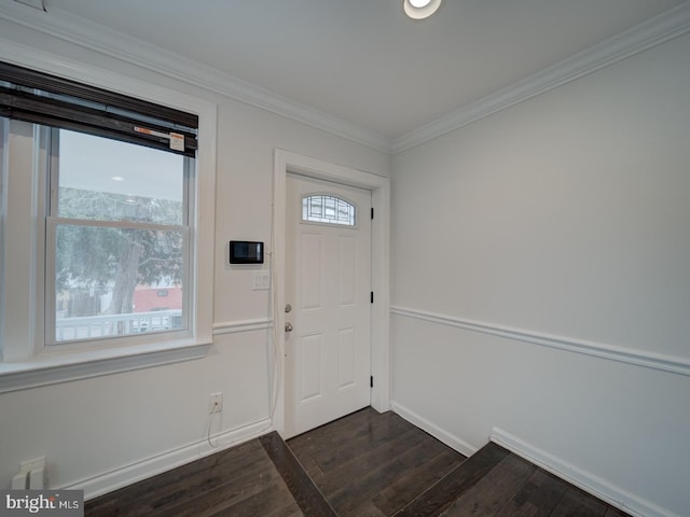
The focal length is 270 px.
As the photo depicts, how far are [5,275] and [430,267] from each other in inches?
98.9

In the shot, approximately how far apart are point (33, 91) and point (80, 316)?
112 cm

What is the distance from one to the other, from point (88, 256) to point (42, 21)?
1.14 m

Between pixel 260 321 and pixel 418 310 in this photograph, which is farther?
pixel 418 310

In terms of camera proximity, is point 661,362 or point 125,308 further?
point 125,308

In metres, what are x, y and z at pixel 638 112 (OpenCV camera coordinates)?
(1.46, -0.73, 1.33)

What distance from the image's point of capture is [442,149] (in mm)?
2201

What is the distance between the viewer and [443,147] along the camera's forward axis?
7.20 ft

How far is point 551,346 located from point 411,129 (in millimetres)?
1950

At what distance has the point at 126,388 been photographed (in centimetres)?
147

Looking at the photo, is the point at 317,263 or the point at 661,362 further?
the point at 317,263

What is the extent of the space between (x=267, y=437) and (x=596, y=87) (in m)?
2.92

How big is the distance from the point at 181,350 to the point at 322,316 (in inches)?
42.0

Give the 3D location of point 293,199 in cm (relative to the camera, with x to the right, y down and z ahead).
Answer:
(-41, -47, 213)

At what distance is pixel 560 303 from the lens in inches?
61.6

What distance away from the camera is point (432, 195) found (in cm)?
227

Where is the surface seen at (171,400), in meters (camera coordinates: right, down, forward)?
(-1.03, 0.85, 1.59)

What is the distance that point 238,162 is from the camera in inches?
71.0

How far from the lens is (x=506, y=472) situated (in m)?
1.55

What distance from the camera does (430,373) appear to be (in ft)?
7.38

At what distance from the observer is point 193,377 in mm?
1654
